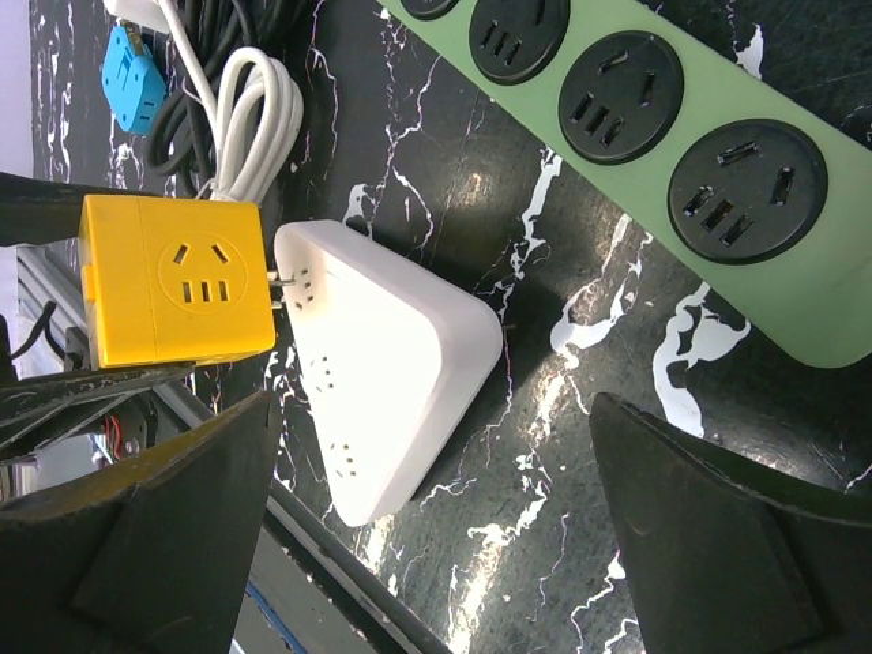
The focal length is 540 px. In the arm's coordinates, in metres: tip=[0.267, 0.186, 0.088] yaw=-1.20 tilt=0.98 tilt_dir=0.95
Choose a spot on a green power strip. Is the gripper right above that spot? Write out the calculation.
Green power strip: pixel (807, 296)
Spot straight below the gripper: (563, 366)
Error right in the picture ≈ 0.081 m
Error up in the picture ≈ 0.029 m
Picture right, in the arm's axes = (cos(yaw), sin(yaw)) = (cos(-1.20), sin(-1.20)) = (0.362, -0.932)
Picture up, in the arm's axes = (-sin(yaw), cos(yaw)) = (0.932, 0.362)
Move = error right × picture right + error up × picture up = 0.081 × (0.362, -0.932) + 0.029 × (0.932, 0.362) = (0.056, -0.065) m
New position = tip + move = (0.267, 0.186) + (0.056, -0.065) = (0.323, 0.121) m
Distance to move = √(0.056² + (-0.065)²) = 0.086 m
Lined up (within 0.02 m)? 0.086 ≥ 0.02, so no
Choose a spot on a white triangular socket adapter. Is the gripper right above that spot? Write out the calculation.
White triangular socket adapter: pixel (398, 348)
Spot straight below the gripper: (563, 366)
Error right in the picture ≈ -0.045 m
Error up in the picture ≈ 0.009 m
Picture right, in the arm's axes = (cos(yaw), sin(yaw)) = (cos(-1.20), sin(-1.20)) = (0.362, -0.932)
Picture up, in the arm's axes = (-sin(yaw), cos(yaw)) = (0.932, 0.362)
Move = error right × picture right + error up × picture up = -0.045 × (0.362, -0.932) + 0.009 × (0.932, 0.362) = (-0.008, 0.045) m
New position = tip + move = (0.267, 0.186) + (-0.008, 0.045) = (0.259, 0.231) m
Distance to move = √((-0.008)² + 0.045²) = 0.046 m
Lined up (within 0.02 m)? 0.046 ≥ 0.02, so no
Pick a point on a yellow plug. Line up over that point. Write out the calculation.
Yellow plug: pixel (173, 269)
Spot straight below the gripper: (563, 366)
Error right in the picture ≈ -0.101 m
Error up in the picture ≈ 0.038 m
Picture right, in the arm's axes = (cos(yaw), sin(yaw)) = (cos(-1.20), sin(-1.20)) = (0.362, -0.932)
Picture up, in the arm's axes = (-sin(yaw), cos(yaw)) = (0.932, 0.362)
Move = error right × picture right + error up × picture up = -0.101 × (0.362, -0.932) + 0.038 × (0.932, 0.362) = (-0.001, 0.108) m
New position = tip + move = (0.267, 0.186) + (-0.001, 0.108) = (0.266, 0.294) m
Distance to move = √((-0.001)² + 0.108²) = 0.108 m
Lined up already (within 0.02 m)? 0.108 ≥ 0.02, so no
